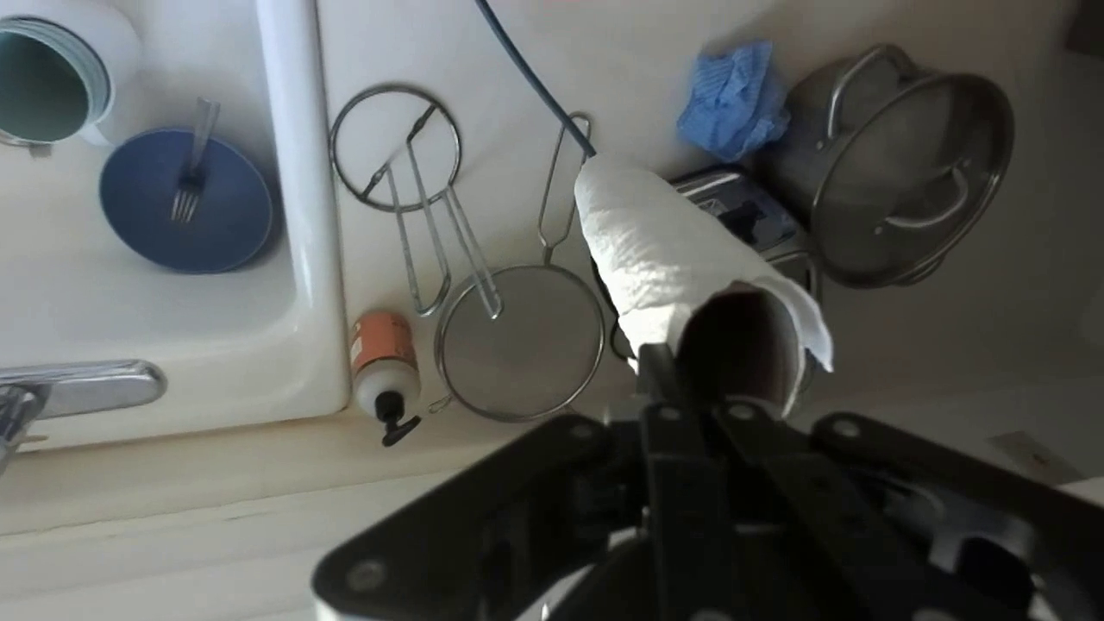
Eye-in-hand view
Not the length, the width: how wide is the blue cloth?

11cm.

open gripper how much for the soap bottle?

6cm.

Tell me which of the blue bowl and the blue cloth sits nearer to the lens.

The blue cloth.

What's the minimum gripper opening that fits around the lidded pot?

25cm.

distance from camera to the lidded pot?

67cm.

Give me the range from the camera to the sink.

59cm.

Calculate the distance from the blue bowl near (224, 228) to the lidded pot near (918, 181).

78cm.

